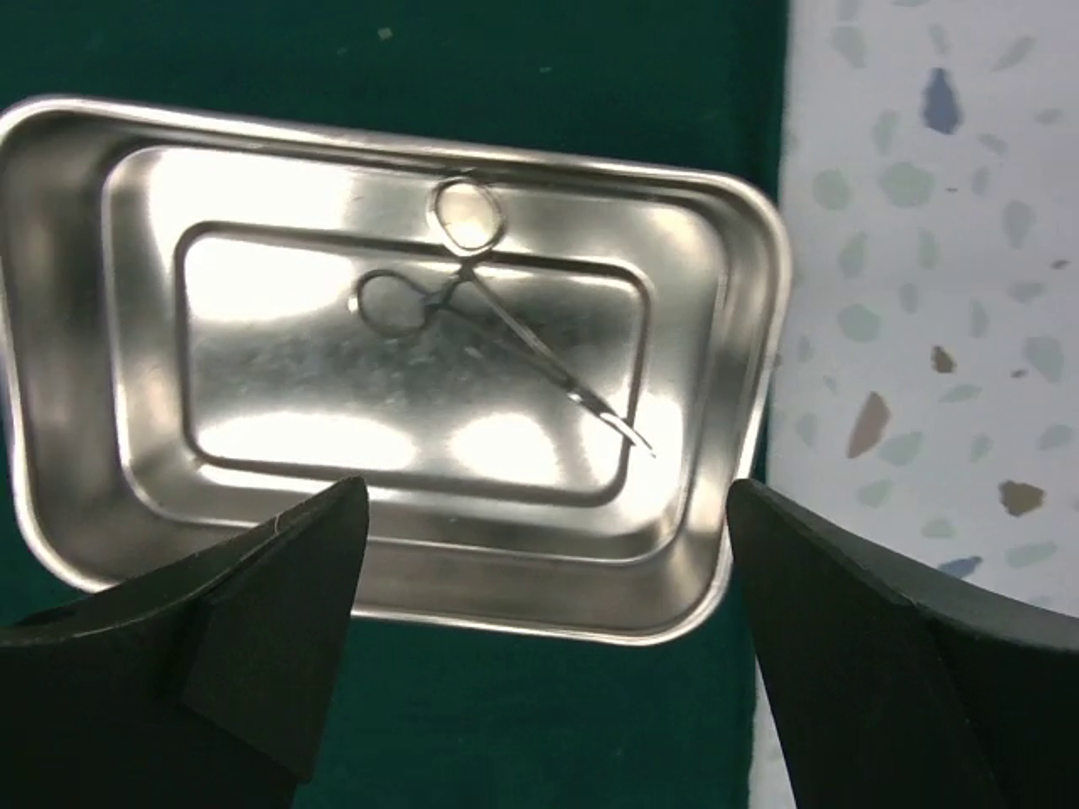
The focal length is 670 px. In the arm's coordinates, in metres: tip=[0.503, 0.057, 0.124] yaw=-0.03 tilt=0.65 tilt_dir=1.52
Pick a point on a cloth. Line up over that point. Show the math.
Cloth: at (447, 717)
Going straight down, the gripper lands at: (545, 398)
Gap right in the image ≈ -0.044 m
Gap up in the image ≈ -0.146 m
Image right, in the arm's axes = (cos(yaw), sin(yaw)) = (cos(-0.03), sin(-0.03)) = (1.000, -0.030)
Image up, in the arm's axes = (-sin(yaw), cos(yaw)) = (0.030, 1.000)
Move = gap right · image right + gap up · image up = -0.044 · (1.000, -0.030) + (-0.146) · (0.030, 1.000) = (-0.048, -0.145) m
New position = tip + move = (0.503, 0.057) + (-0.048, -0.145) = (0.455, -0.088) m
Distance to move = √((-0.048)² + (-0.145)²) = 0.153 m
Lined up already (within 0.02 m)? 0.153 ≥ 0.02, so no
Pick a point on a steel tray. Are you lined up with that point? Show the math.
Steel tray: at (199, 378)
Going straight down, the gripper lands at: (545, 398)
Gap right in the image ≈ -0.131 m
Gap up in the image ≈ 0.008 m
Image right, in the arm's axes = (cos(yaw), sin(yaw)) = (cos(-0.03), sin(-0.03)) = (1.000, -0.030)
Image up, in the arm's axes = (-sin(yaw), cos(yaw)) = (0.030, 1.000)
Move = gap right · image right + gap up · image up = -0.131 · (1.000, -0.030) + 0.008 · (0.030, 1.000) = (-0.131, 0.012) m
New position = tip + move = (0.503, 0.057) + (-0.131, 0.012) = (0.372, 0.069) m
Distance to move = √((-0.131)² + 0.012²) = 0.132 m
Lined up (within 0.02 m)? 0.132 ≥ 0.02, so no
